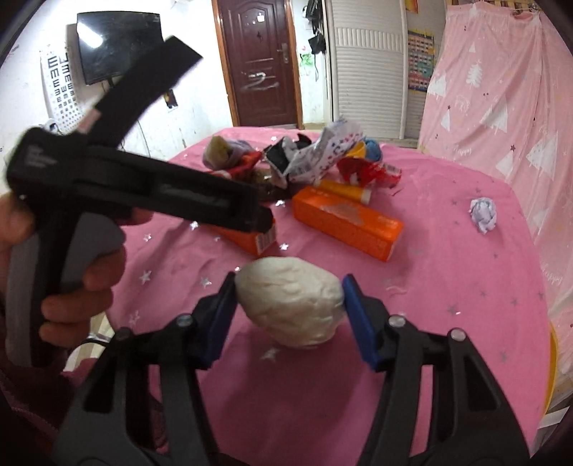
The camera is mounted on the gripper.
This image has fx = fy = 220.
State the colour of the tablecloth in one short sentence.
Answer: The tablecloth is pink.
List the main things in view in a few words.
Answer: Gripper, crumpled wads, boxes, cluttered pile, table, hand, door, curtain, wall-mounted screen
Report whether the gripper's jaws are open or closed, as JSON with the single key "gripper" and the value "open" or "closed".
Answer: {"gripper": "open"}
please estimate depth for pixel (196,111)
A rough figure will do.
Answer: 209 cm, roughly.
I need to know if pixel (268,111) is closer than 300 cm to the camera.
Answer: yes
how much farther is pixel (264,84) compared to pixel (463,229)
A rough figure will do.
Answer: It's 208 cm deeper.
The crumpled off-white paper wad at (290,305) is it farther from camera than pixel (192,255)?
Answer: no
